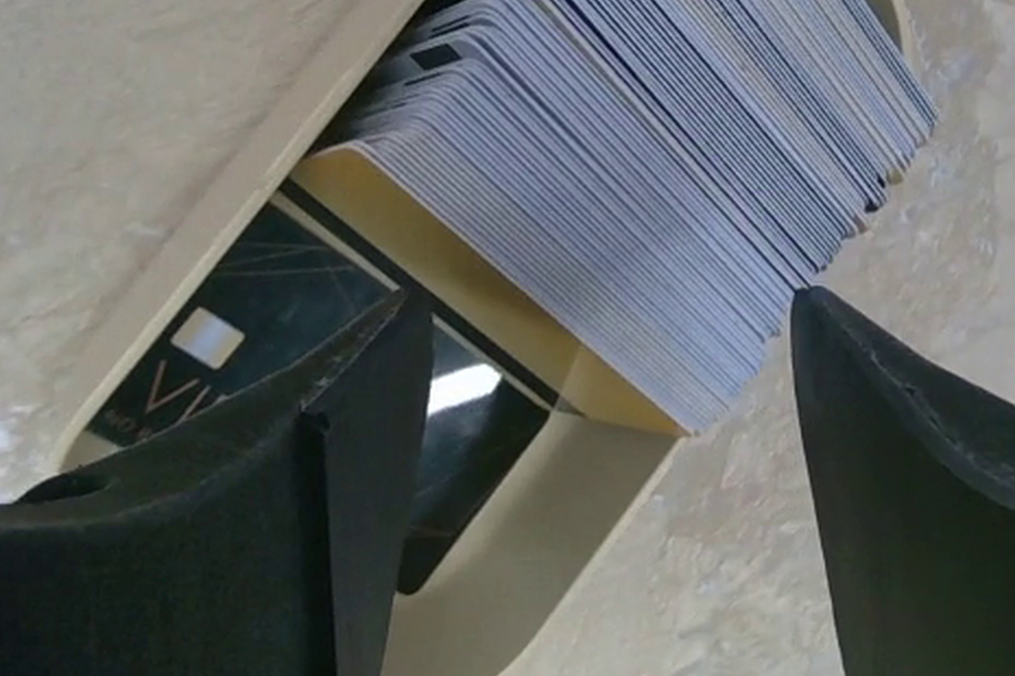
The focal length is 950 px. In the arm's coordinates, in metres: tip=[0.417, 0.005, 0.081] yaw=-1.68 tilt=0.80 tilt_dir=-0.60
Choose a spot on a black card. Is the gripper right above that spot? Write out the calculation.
Black card: at (223, 326)
Going straight down, the gripper lands at: (577, 285)
Error right in the picture ≈ -0.054 m
Error up in the picture ≈ -0.015 m
Picture right, in the arm's axes = (cos(yaw), sin(yaw)) = (cos(-1.68), sin(-1.68)) = (-0.109, -0.994)
Picture up, in the arm's axes = (-sin(yaw), cos(yaw)) = (0.994, -0.109)
Move = error right × picture right + error up × picture up = -0.054 × (-0.109, -0.994) + (-0.015) × (0.994, -0.109) = (-0.009, 0.055) m
Target = tip + move = (0.417, 0.005) + (-0.009, 0.055) = (0.408, 0.060) m
Length of the move = √((-0.009)² + 0.055²) = 0.056 m
Lined up (within 0.02 m)? 0.056 ≥ 0.02, so no
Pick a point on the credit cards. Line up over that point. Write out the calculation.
Credit cards: at (660, 86)
Going straight down, the gripper lands at: (577, 285)
Error right in the picture ≈ 0.016 m
Error up in the picture ≈ 0.033 m
Picture right, in the arm's axes = (cos(yaw), sin(yaw)) = (cos(-1.68), sin(-1.68)) = (-0.109, -0.994)
Picture up, in the arm's axes = (-sin(yaw), cos(yaw)) = (0.994, -0.109)
Move = error right × picture right + error up × picture up = 0.016 × (-0.109, -0.994) + 0.033 × (0.994, -0.109) = (0.031, -0.020) m
Target = tip + move = (0.417, 0.005) + (0.031, -0.020) = (0.448, -0.015) m
Length of the move = √(0.031² + (-0.020)²) = 0.037 m
Lined up to begin with (within 0.02 m)? 0.037 ≥ 0.02, so no
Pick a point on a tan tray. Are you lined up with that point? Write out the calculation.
Tan tray: at (551, 587)
Going straight down, the gripper lands at: (577, 285)
Error right in the picture ≈ 0.003 m
Error up in the picture ≈ -0.073 m
Picture right, in the arm's axes = (cos(yaw), sin(yaw)) = (cos(-1.68), sin(-1.68)) = (-0.109, -0.994)
Picture up, in the arm's axes = (-sin(yaw), cos(yaw)) = (0.994, -0.109)
Move = error right × picture right + error up × picture up = 0.003 × (-0.109, -0.994) + (-0.073) × (0.994, -0.109) = (-0.073, 0.005) m
Target = tip + move = (0.417, 0.005) + (-0.073, 0.005) = (0.344, 0.010) m
Length of the move = √((-0.073)² + 0.005²) = 0.073 m
Lined up (within 0.02 m)? 0.073 ≥ 0.02, so no
